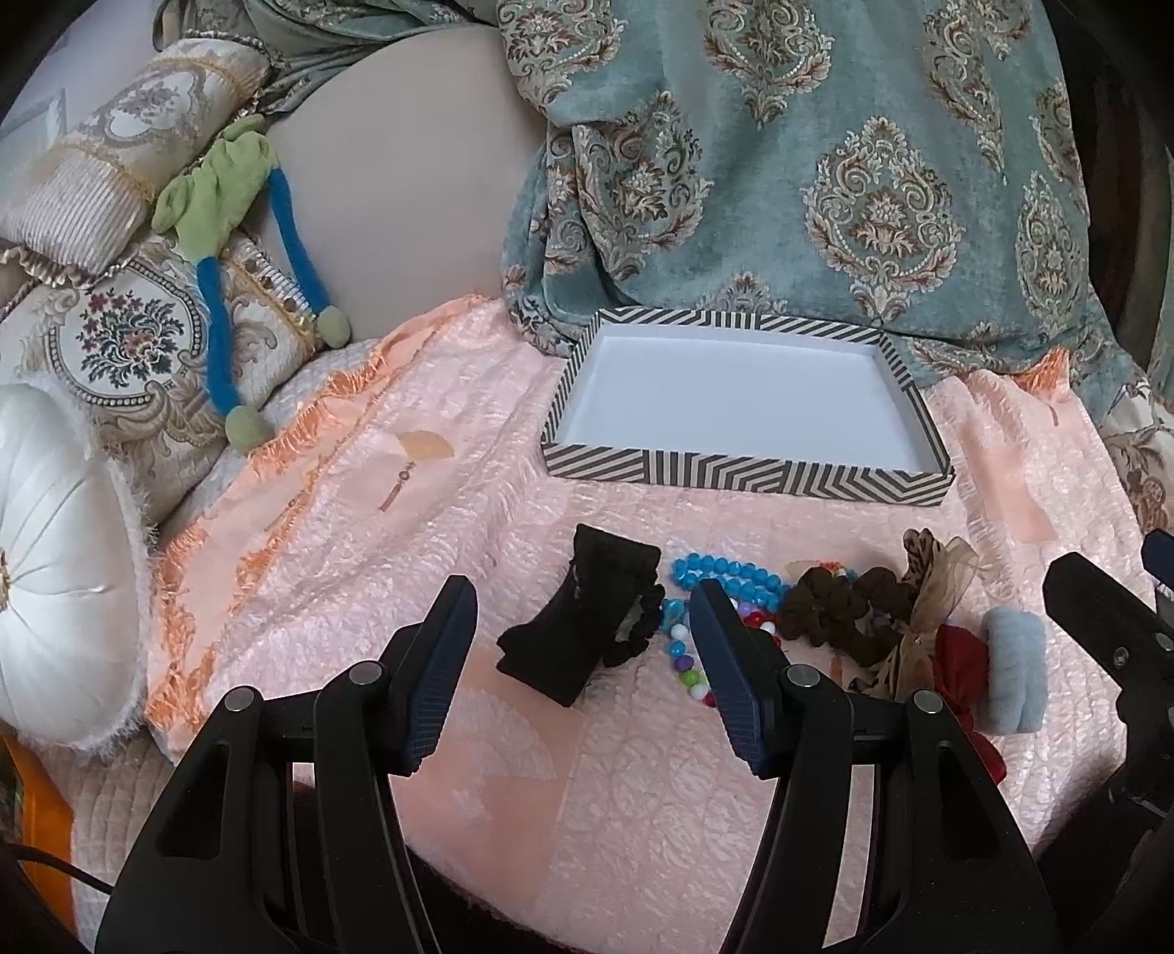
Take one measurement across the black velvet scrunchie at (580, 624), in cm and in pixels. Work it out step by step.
Physical size: about 5.8 cm
Edge pixels: (555, 592), (640, 653)
Size in pixels = sqrt((640 - 555)^2 + (653 - 592)^2) = 105 px
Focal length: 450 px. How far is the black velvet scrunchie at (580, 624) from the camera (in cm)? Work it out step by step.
Distance = focal length * physical size / size in pixels = 450 * 5.8 / 105 = 24.9 cm
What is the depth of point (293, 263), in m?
0.604
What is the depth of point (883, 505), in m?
0.294
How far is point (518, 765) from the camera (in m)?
0.199
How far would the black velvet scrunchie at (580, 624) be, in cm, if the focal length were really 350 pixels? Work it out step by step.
Distance = focal length * physical size / size in pixels = 350 * 5.8 / 105 = 19.3 cm
